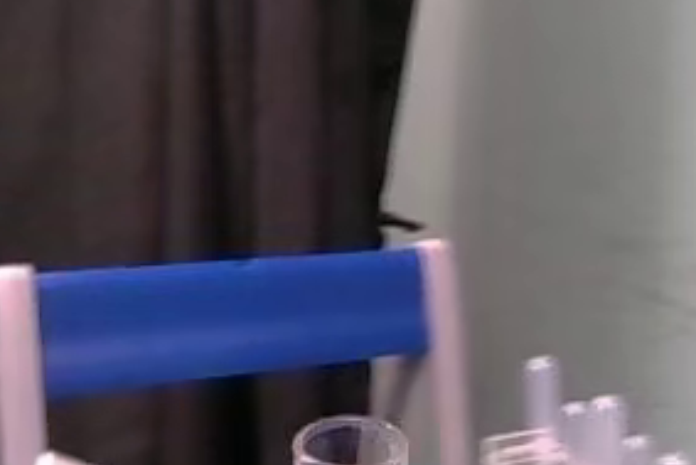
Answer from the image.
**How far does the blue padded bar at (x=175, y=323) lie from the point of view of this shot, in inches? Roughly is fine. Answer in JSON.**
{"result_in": 23}

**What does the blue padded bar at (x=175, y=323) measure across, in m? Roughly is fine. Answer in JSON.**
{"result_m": 0.07}

